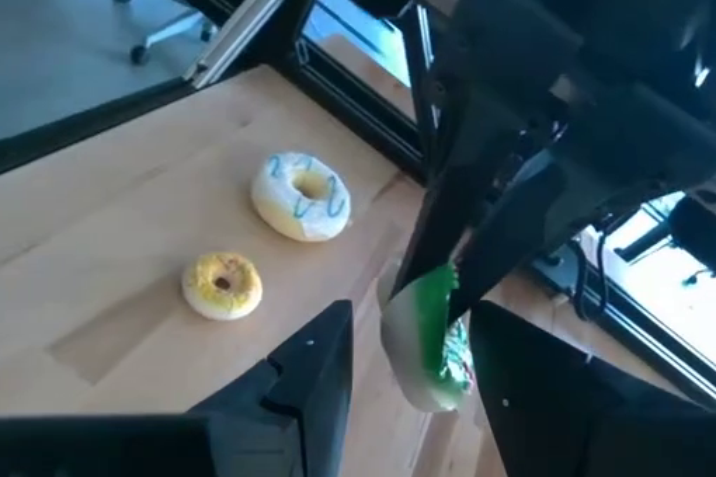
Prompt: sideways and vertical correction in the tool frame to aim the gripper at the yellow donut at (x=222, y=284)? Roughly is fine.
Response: left by 108 millimetres, down by 70 millimetres

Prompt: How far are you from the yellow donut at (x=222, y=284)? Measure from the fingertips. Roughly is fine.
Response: 207 millimetres

